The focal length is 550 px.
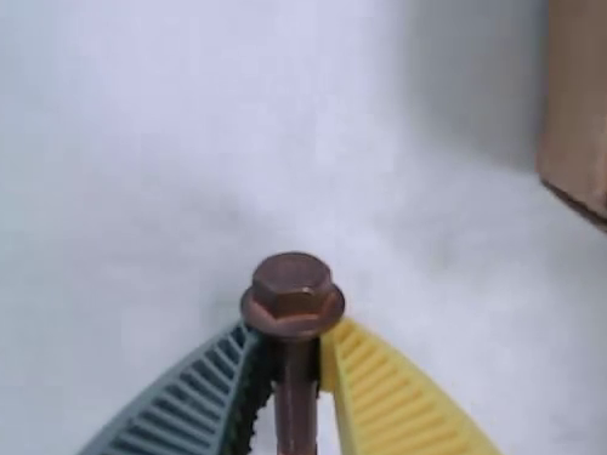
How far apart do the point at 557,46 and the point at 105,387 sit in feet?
0.555

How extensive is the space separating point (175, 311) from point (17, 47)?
0.295 feet

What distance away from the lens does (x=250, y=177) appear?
161 millimetres

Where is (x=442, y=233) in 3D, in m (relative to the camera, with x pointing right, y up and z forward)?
(0.040, -0.002, 0.157)

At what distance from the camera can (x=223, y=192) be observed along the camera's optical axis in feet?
0.535

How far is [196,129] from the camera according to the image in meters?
0.160

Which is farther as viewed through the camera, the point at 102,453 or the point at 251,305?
the point at 251,305

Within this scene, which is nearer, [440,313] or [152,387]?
[152,387]

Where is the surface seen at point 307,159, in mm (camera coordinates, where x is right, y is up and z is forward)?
(1, 20, 157)

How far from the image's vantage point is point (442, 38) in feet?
0.475

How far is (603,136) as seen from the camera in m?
0.111

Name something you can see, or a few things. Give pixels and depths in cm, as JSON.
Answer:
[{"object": "copper bolt", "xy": [293, 296], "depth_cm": 11.3}]

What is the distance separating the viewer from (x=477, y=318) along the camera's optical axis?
0.531ft

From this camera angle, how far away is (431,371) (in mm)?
168

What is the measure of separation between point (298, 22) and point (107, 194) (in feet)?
0.250

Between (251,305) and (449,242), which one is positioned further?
(449,242)

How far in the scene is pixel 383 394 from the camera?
0.103 m

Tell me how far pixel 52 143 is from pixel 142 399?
0.326 ft
